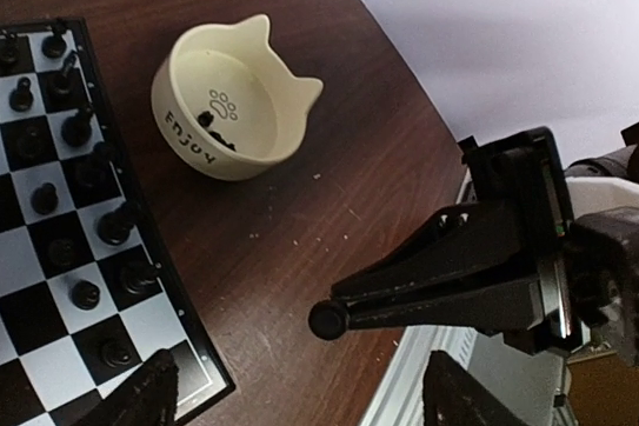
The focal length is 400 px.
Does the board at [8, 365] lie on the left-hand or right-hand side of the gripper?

left

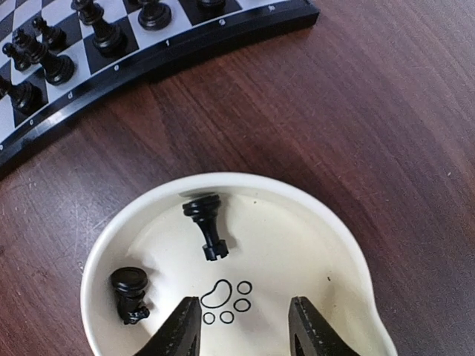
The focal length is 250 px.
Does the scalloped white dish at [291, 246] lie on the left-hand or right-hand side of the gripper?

right

